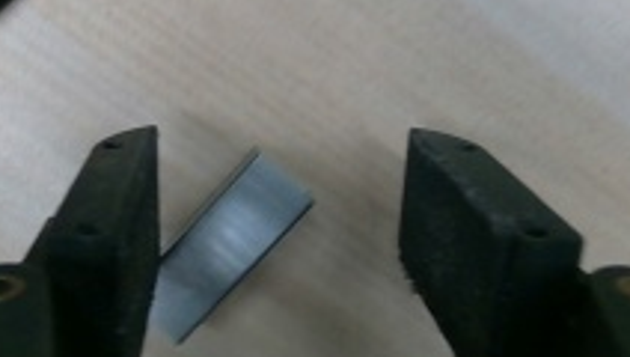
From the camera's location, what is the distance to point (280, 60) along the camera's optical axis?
0.367 feet

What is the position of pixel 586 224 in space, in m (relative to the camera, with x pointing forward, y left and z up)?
(0.124, -0.048, -0.008)

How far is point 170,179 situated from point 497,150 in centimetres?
5.8

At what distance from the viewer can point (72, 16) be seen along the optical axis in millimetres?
106

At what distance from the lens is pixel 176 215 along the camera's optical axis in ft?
0.377

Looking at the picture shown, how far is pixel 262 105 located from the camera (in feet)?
0.371

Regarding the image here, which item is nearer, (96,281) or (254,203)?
(96,281)

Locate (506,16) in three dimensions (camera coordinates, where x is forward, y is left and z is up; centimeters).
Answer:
(11.5, -3.2, 2.8)

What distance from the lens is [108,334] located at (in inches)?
2.74

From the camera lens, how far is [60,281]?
0.067m

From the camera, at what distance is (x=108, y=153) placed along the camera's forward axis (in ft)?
0.275

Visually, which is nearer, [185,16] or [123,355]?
[123,355]

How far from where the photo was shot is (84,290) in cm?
6.8

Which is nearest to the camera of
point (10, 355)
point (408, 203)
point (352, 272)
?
point (10, 355)

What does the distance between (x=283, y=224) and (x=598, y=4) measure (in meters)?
0.066

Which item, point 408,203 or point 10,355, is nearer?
point 10,355

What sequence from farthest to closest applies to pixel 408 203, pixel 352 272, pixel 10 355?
pixel 352 272 > pixel 408 203 > pixel 10 355

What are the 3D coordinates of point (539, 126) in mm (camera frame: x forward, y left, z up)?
(119, -39, 9)

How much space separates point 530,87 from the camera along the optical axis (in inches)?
4.63

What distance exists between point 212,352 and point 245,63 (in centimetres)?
5.4

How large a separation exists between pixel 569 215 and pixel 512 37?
0.034 meters
